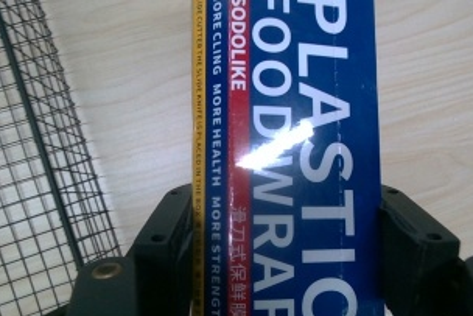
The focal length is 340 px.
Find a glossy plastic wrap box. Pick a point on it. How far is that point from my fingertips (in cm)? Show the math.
Where the fingertips would meet: pixel (277, 209), depth ≈ 11.4 cm
Glossy plastic wrap box: pixel (288, 312), depth ≈ 8.0 cm
Forward = object depth − fingertip depth = 8.0 − 11.4 = -3.4 cm
Right of the fingertips ≈ 0.0 cm
Down from the fingertips ≈ 2.2 cm
Total distance = √(forward² + right² + down²) = √((-3.4)² + 0.0² + 2.2²) = 4.0 cm
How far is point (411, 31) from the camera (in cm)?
26.7
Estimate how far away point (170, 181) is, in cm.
24.7
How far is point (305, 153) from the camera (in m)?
0.086
